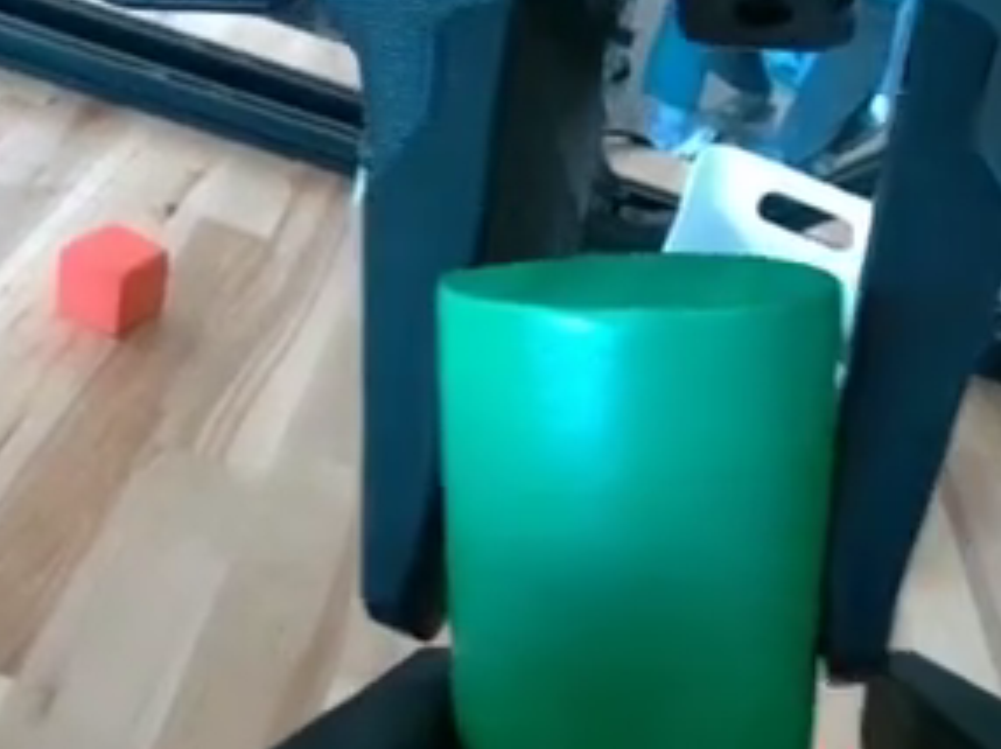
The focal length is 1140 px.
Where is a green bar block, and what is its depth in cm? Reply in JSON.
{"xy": [638, 365], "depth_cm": 7.2}
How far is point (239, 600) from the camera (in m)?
0.379
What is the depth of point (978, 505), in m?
0.577
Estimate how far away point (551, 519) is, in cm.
7.7
